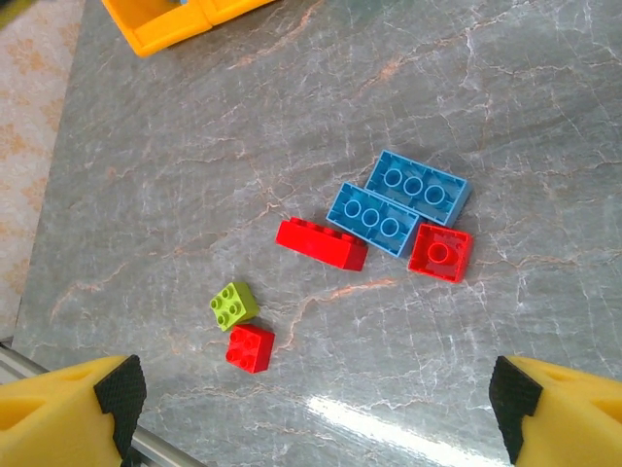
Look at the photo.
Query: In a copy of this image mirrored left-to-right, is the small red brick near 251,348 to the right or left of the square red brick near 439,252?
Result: Right.
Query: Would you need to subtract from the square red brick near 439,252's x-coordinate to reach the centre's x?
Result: Yes.
